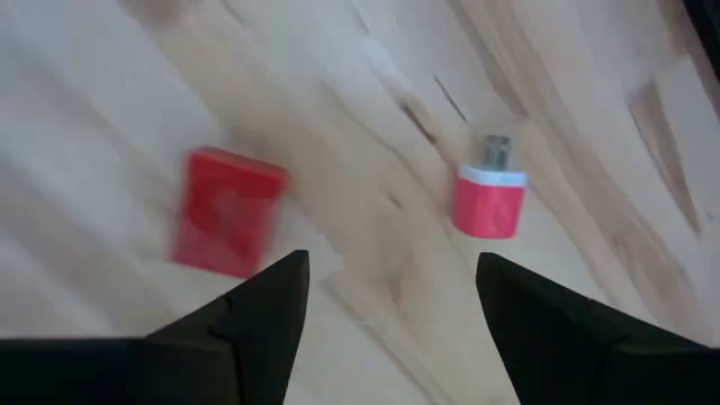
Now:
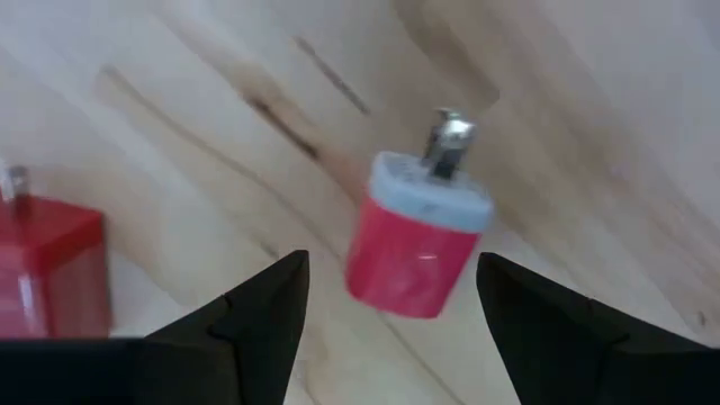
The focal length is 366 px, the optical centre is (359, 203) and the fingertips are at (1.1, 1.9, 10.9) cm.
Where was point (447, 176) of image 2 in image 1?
[502, 164]
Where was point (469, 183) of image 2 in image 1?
[513, 167]
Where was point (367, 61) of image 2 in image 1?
[467, 91]
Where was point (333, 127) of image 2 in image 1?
[446, 126]
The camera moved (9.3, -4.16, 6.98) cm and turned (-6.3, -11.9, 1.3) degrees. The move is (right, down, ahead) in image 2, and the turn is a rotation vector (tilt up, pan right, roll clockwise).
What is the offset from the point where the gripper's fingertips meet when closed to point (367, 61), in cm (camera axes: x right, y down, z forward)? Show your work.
In image 1: (467, 91)
Lens distortion: small
With the camera's turn undone = (467, 91) rotated by (6.3, 11.9, -1.3) degrees = (560, 29)
Parallax in x = 560 − 367 = 193 px
Pixels from centre = 560 − 359 = 201 px
Depth = (focal length × move right − pixels from centre × move ahead) / parallax = (366 × 9.3 − 201 × 6.98) / 193 = (3403.8 − 1402.98) / 193 = 2000.82 / 193 = 10.4 cm
Right of the camera = (x − centre x) × depth / focal length = (367 − 359) × 10.4 / 366 = 0.2 cm
Down from the camera = (y − centre y) × depth / focal length = (61 − 203) × 10.4 / 366 = -4.0 cm
From the fingertips = (right, down, depth) − fingertips = (0.2, -4.0, 10.4) − (1.1, 1.9, 10.9) = (-0.9, -5.9, -0.5) cm
Would the fingertips close on that exact spot? no
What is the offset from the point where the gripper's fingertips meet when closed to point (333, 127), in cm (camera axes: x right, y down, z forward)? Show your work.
In image 1: (446, 126)
Lens distortion: small
With the camera's turn undone = (446, 126) rotated by (6.3, 11.9, -1.3) degrees = (534, 72)
Parallax in x = 534 − 333 = 201 px
Pixels from centre = 534 − 359 = 175 px
Depth = (focal length × move right − pixels from centre × move ahead) / parallax = (366 × 9.3 − 175 × 6.98) / 201 = (3403.8 − 1221.5) / 201 = 2182.3 / 201 = 10.9 cm
Right of the camera = (x − centre x) × depth / focal length = (333 − 359) × 10.9 / 366 = -0.8 cm
Down from the camera = (y − centre y) × depth / focal length = (127 − 203) × 10.9 / 366 = -2.3 cm
From the fingertips = (right, down, depth) − fingertips = (-0.8, -2.3, 10.9) − (1.1, 1.9, 10.9) = (-1.9, -4.2, 0.0) cm
Would the fingertips close on that exact spot? no
